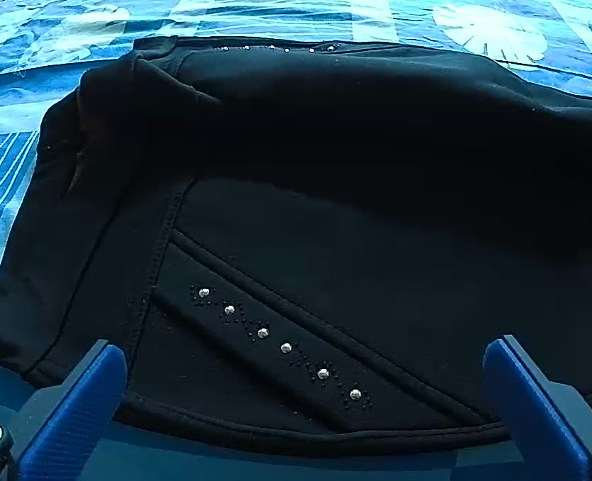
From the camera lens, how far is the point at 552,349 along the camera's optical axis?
175mm

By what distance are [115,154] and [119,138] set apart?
0.036 ft

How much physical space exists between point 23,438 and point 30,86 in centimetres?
37.8

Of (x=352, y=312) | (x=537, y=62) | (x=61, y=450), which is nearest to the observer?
(x=61, y=450)

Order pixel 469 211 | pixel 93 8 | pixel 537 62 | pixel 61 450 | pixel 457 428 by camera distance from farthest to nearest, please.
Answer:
pixel 93 8 > pixel 537 62 > pixel 469 211 > pixel 457 428 > pixel 61 450

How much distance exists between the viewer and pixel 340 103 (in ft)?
0.78

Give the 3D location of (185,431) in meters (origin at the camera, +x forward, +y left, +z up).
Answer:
(0.162, 0.045, -0.078)

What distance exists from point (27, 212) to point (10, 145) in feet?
0.32

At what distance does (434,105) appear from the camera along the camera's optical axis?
229mm

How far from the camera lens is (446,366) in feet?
0.56

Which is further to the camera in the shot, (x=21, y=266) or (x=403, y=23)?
(x=403, y=23)

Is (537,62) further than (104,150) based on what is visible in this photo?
Yes

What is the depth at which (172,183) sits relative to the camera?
231 mm

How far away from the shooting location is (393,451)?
15.6 cm

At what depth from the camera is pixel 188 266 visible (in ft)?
0.66

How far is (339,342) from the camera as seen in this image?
0.18m

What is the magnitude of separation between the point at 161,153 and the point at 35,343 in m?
0.13

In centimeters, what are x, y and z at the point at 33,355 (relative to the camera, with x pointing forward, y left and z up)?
(17.4, 12.4, -5.6)

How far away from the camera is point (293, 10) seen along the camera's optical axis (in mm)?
386

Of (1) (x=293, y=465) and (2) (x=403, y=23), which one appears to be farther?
(2) (x=403, y=23)

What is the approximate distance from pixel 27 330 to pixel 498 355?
0.20m

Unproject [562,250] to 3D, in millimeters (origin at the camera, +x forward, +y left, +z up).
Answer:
(205, -145, -7)
